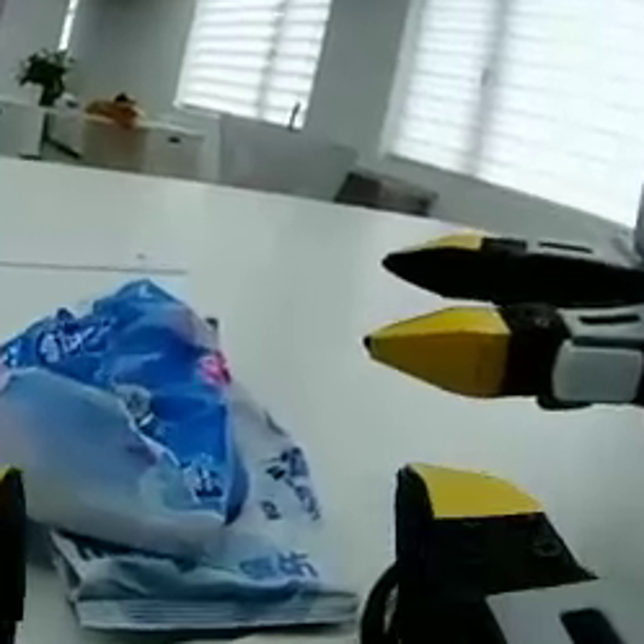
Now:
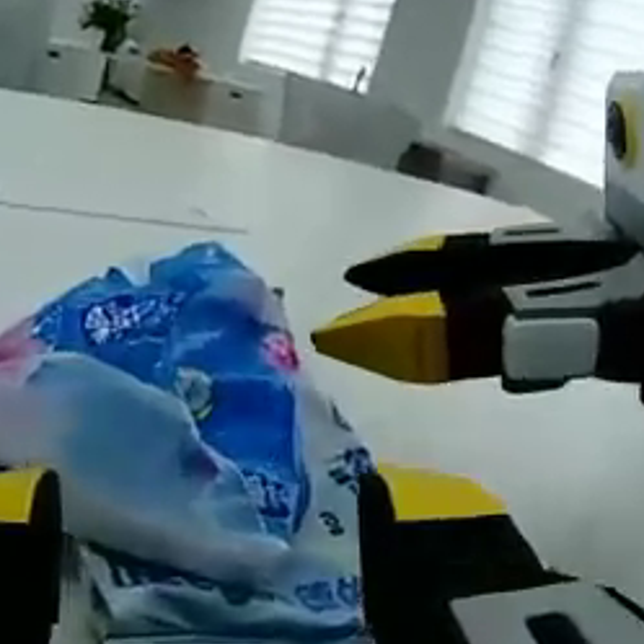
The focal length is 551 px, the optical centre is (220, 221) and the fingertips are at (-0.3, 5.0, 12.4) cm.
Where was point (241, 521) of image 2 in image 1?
[181, 501]
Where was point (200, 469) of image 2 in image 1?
[144, 460]
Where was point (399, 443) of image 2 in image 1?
[331, 444]
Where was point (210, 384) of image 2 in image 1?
[150, 397]
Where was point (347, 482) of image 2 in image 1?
[285, 475]
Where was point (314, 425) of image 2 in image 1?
[248, 430]
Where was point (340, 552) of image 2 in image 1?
[277, 532]
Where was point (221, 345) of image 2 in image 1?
[159, 365]
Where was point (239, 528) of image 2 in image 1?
[179, 508]
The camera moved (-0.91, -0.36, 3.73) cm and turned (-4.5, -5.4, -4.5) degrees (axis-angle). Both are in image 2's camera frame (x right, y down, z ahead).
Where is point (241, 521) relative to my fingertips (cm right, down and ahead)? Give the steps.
In image 1: (181, 501)
Lens distortion: large, but it has little effect on this depth
Corrected for the turn = (181, 501) rotated by (4.5, 5.4, 4.5) degrees = (214, 446)
Shift in y = 446 - 521 = -75 px
Pixels from centre = 446 - 221 = 225 px
Depth = (focal length × move down - pixels from centre × move ahead) / shift = (551 × (-0.36) - 225 × 3.73) / (-75) = (-198.36 - 839.25) / (-75) = -1037.61 / (-75) = 13.8 cm
Right of the camera ≈ 0.6 cm
Down from the camera ≈ 8.3 cm
From the fingertips = (right, down, depth) - fingertips = (0.6, 8.3, 13.8) - (-0.3, 5.0, 12.4) = (0.9, 3.3, 1.4) cm
Between the fingers? no
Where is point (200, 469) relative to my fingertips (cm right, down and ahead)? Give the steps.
In image 1: (144, 460)
Lens distortion: large, but it has little effect on this depth
Corrected for the turn = (144, 460) rotated by (4.5, 5.4, 4.5) degrees = (182, 404)
Shift in y = 404 - 469 = -65 px
Pixels from centre = 404 - 221 = 183 px
Depth = (focal length × move down - pixels from centre × move ahead) / shift = (551 × (-0.36) - 183 × 3.73) / (-65) = (-198.36 - 682.59) / (-65) = -880.95 / (-65) = 13.6 cm
Right of the camera ≈ -0.5 cm
Down from the camera ≈ 6.6 cm
From the fingertips = (right, down, depth) - fingertips = (-0.5, 6.6, 13.6) - (-0.3, 5.0, 12.4) = (-0.2, 1.6, 1.2) cm
Between the fingers? maybe
